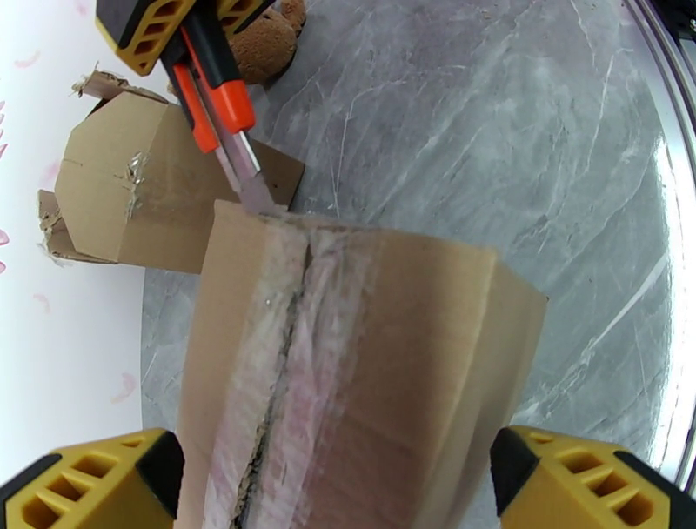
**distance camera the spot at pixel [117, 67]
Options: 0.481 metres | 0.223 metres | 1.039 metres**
0.481 metres

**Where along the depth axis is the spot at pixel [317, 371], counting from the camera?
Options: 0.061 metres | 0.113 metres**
0.113 metres

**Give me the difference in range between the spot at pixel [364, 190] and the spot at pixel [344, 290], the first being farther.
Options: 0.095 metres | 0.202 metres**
0.202 metres

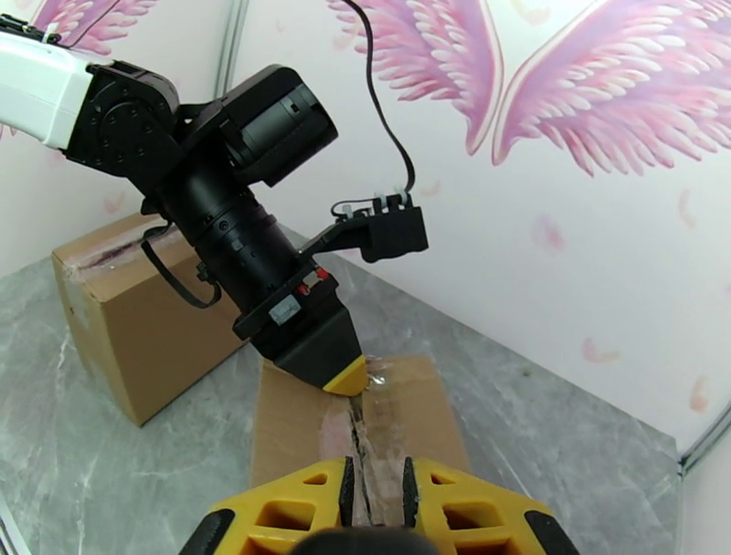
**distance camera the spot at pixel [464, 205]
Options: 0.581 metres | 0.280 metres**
0.581 metres

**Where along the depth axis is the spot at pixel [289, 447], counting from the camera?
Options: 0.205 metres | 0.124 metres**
0.205 metres

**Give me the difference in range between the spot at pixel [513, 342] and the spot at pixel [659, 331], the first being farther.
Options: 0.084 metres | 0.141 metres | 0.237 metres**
0.141 metres

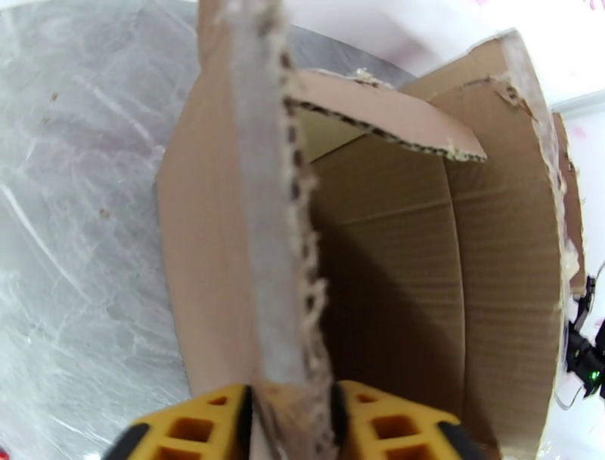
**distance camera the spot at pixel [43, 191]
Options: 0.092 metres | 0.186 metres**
0.186 metres

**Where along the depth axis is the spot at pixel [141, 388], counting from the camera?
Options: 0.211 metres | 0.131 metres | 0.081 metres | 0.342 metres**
0.211 metres

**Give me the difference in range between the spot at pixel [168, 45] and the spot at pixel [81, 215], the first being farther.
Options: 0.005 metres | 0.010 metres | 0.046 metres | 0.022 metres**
0.046 metres

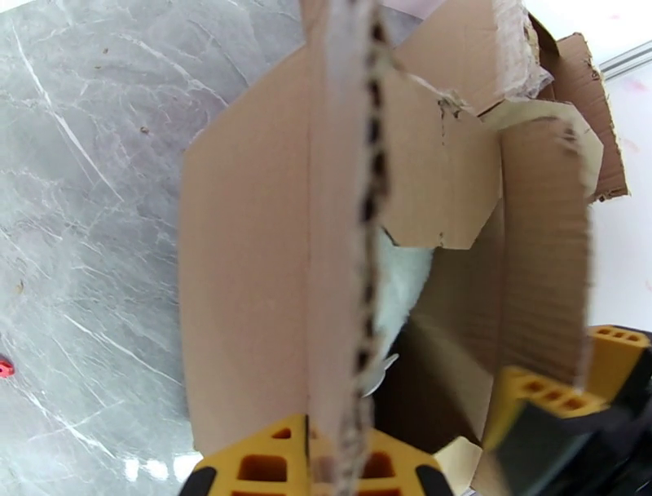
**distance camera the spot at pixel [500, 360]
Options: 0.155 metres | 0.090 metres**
0.155 metres

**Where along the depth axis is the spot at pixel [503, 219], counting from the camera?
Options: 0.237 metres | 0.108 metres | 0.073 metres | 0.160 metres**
0.160 metres

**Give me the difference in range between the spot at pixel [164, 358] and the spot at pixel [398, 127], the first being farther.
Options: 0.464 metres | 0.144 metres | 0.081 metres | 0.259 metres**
0.144 metres

